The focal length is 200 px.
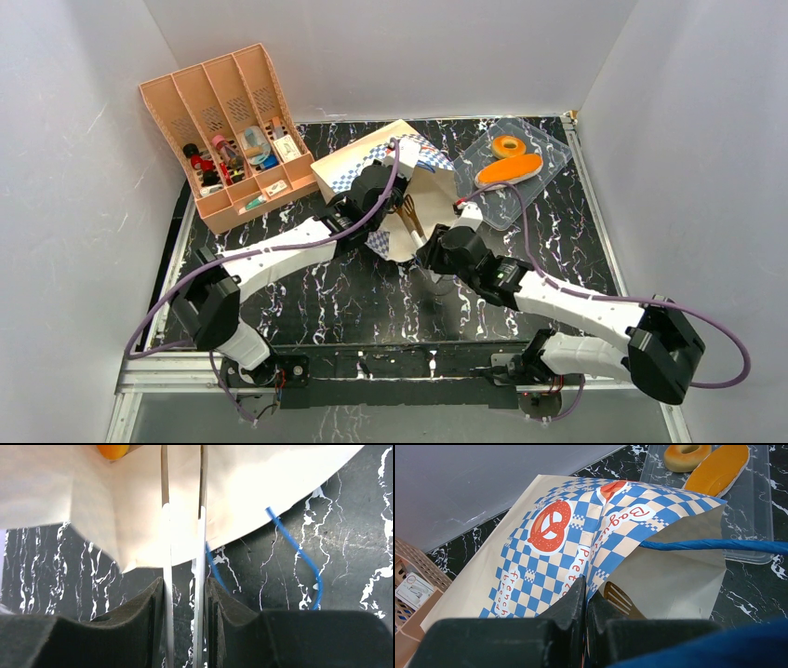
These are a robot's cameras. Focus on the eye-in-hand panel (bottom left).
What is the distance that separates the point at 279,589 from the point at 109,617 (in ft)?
0.623

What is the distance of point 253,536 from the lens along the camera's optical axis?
23.4 cm

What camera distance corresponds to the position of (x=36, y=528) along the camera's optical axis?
1.513 feet

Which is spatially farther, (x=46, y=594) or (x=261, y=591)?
(x=46, y=594)

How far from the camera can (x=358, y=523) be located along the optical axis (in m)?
0.189

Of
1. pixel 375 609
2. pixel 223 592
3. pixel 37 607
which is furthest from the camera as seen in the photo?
pixel 37 607

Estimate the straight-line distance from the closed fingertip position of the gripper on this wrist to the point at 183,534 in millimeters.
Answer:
98

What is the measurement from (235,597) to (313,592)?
8.3cm

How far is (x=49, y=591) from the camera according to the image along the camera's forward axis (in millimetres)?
427

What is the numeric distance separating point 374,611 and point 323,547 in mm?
72

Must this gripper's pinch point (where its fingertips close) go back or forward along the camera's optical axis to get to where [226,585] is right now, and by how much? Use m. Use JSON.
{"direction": "forward", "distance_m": 0.098}

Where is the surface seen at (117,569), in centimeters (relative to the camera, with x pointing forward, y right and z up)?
(33.4, -13.2, -1.8)

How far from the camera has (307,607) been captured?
20.7cm

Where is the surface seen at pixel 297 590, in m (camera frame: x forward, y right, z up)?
(0.212, 0.106, -0.034)

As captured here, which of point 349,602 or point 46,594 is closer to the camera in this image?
point 349,602

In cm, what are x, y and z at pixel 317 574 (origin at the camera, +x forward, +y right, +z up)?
(20.3, 12.3, -1.7)

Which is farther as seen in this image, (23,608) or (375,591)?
(23,608)

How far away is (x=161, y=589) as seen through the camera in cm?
13.0

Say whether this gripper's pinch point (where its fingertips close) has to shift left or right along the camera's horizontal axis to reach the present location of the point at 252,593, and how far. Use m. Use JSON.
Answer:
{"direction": "right", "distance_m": 0.073}

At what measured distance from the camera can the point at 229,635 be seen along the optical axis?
6.3cm

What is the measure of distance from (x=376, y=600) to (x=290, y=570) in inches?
2.96

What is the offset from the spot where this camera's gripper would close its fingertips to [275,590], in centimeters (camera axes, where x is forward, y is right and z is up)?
(7.2, 9.5, -1.8)

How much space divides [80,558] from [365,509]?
430 mm

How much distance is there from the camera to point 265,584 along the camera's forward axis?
227 mm

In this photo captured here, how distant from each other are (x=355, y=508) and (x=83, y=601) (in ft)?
1.406

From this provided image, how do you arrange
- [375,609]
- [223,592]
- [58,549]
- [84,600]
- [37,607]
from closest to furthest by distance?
[223,592]
[375,609]
[84,600]
[58,549]
[37,607]

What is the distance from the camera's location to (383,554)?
0.592 ft
